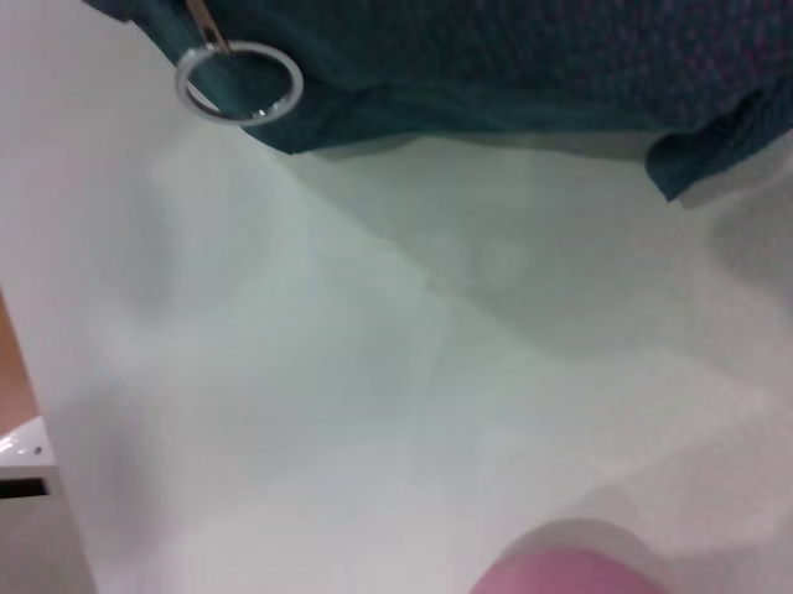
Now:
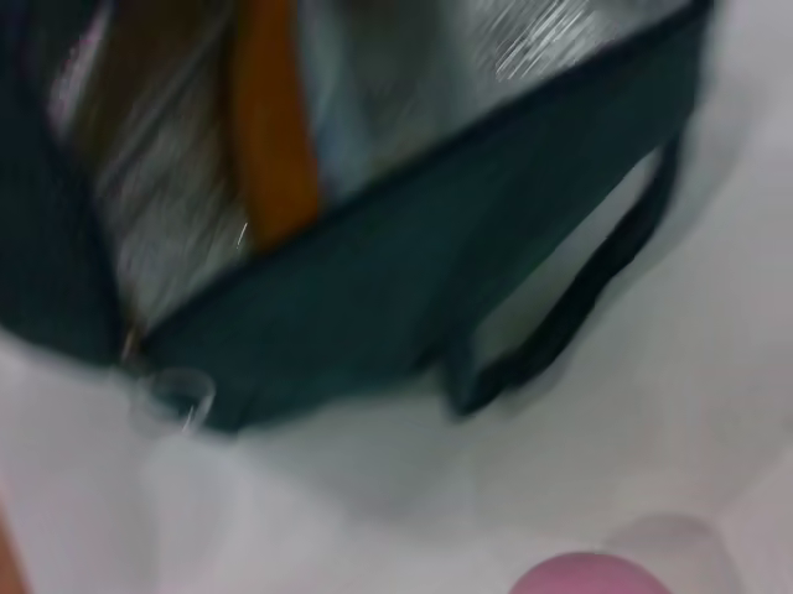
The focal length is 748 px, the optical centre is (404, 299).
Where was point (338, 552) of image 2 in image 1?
[390, 365]
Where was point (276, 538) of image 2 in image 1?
[310, 333]
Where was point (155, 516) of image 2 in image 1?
[150, 273]
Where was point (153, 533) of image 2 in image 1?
[145, 294]
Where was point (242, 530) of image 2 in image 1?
[265, 313]
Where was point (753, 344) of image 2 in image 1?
out of view
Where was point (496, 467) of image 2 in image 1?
[619, 300]
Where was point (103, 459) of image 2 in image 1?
[82, 185]
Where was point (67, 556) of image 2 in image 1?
[28, 300]
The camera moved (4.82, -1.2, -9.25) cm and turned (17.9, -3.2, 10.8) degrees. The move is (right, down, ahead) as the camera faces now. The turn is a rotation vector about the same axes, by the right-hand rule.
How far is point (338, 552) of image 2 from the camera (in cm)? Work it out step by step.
Match in image 1: (390, 365)
Lens distortion: small
Corrected for the turn = (390, 365) rotated by (-17.9, 3.2, -10.8) degrees = (469, 612)
Disparity in x = 469 - 338 = 131 px
Pixels from centre = 469 - 404 = 65 px
Depth = (focal length * move right - pixels from centre * move ahead) / disparity = (748 * 4.82 - 65 * (-9.25)) / 131 = (3605.36 - (-601.25)) / 131 = 4206.61 / 131 = 32.1 cm
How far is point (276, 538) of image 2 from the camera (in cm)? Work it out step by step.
Match in image 1: (310, 333)
Lens distortion: small
Corrected for the turn = (310, 333) rotated by (-17.9, 3.2, -10.8) degrees = (379, 591)
Disparity in x = 379 - 276 = 103 px
Pixels from centre = 379 - 404 = -25 px
Depth = (focal length * move right - pixels from centre * move ahead) / disparity = (748 * 4.82 - (-25) * (-9.25)) / 103 = (3605.36 - 231.25) / 103 = 3374.11 / 103 = 32.8 cm
